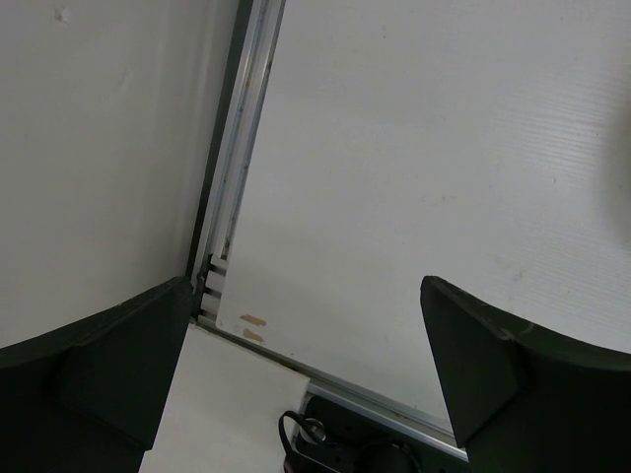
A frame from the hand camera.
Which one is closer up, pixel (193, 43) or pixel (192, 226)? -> pixel (193, 43)
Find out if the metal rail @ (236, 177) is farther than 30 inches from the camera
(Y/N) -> N
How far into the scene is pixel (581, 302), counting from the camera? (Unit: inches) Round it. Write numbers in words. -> thirteen inches
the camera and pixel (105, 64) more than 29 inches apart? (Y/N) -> N
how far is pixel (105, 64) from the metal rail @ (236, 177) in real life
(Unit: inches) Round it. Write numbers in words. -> seven inches
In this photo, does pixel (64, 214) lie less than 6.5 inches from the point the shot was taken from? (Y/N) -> N
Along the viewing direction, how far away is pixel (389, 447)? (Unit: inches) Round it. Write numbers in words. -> fifteen inches
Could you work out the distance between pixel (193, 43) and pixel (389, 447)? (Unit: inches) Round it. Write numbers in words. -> eighteen inches
